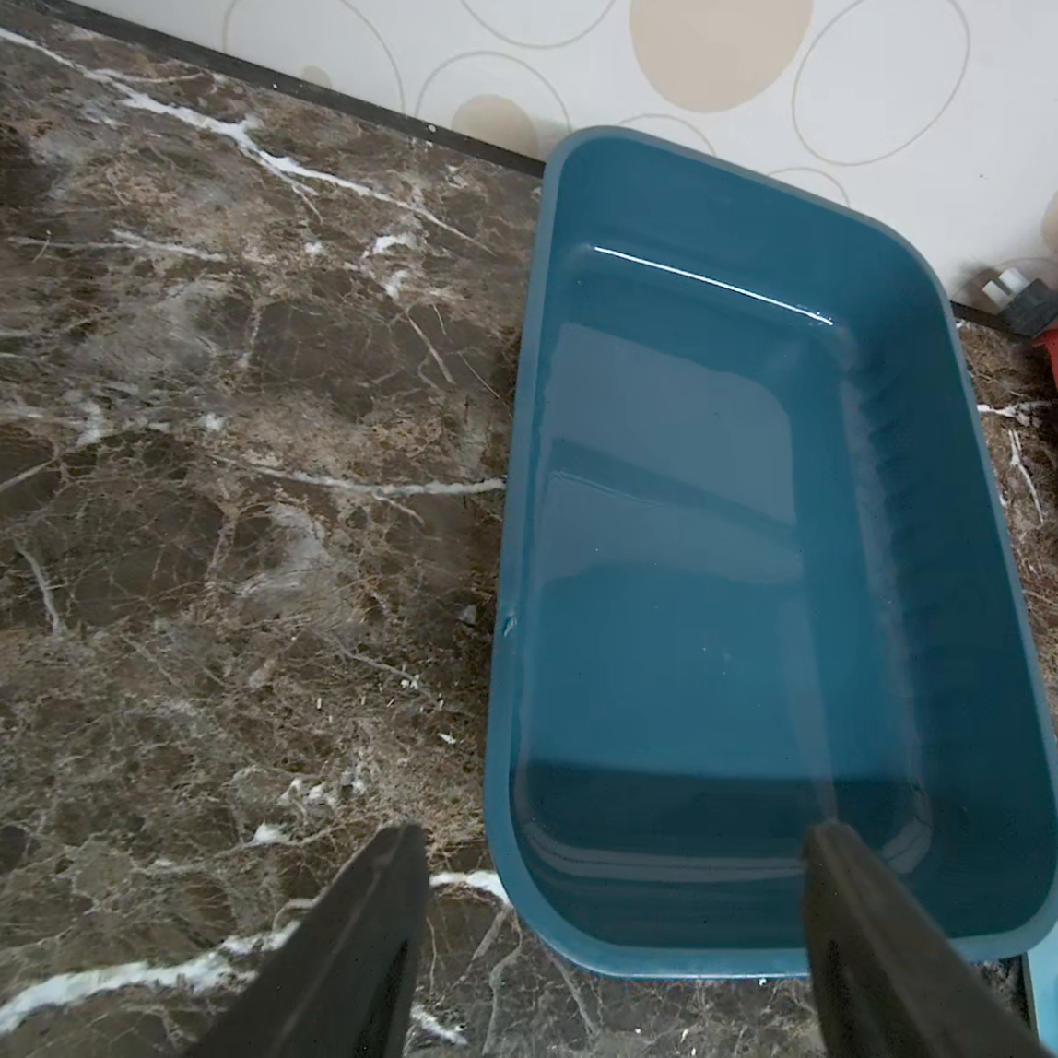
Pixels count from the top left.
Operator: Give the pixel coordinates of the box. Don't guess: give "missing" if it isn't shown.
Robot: (x=693, y=576)
